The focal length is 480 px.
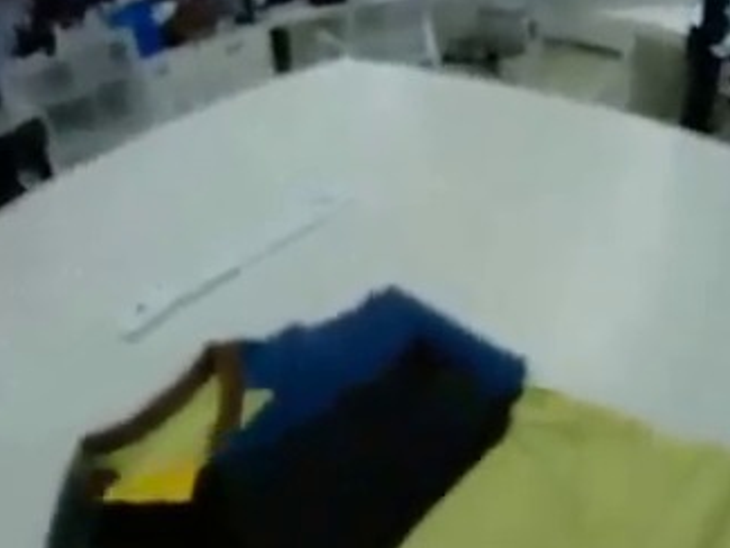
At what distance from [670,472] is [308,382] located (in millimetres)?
230

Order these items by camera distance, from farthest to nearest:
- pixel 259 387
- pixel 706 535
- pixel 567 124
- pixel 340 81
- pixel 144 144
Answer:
1. pixel 340 81
2. pixel 144 144
3. pixel 567 124
4. pixel 259 387
5. pixel 706 535

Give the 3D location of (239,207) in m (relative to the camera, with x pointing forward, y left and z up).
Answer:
(0.536, 0.148, 0.074)

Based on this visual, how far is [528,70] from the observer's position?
3.47 meters

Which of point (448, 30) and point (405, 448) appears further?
point (448, 30)

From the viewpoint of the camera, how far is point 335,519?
0.760 feet

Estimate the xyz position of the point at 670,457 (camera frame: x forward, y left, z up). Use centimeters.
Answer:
(21.8, -16.8, -10.9)

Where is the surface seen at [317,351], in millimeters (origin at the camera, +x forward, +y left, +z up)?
(331, 34, -53)

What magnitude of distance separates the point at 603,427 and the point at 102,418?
35.3 cm

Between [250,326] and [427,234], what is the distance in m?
0.18

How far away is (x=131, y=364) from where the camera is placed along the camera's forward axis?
0.36 metres

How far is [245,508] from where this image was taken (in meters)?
0.24

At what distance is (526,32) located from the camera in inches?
115.26

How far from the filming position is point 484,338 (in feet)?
1.01

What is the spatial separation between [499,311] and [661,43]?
2.12 m

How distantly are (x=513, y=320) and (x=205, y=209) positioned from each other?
38.3cm

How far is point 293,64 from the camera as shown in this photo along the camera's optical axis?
2.64 metres

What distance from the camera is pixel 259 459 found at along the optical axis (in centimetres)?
26.8

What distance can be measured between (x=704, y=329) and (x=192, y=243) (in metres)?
0.49

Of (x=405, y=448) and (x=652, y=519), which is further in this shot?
(x=405, y=448)

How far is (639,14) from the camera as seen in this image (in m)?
1.85

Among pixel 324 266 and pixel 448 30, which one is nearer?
pixel 324 266

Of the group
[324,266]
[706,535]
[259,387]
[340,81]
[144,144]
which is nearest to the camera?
[706,535]
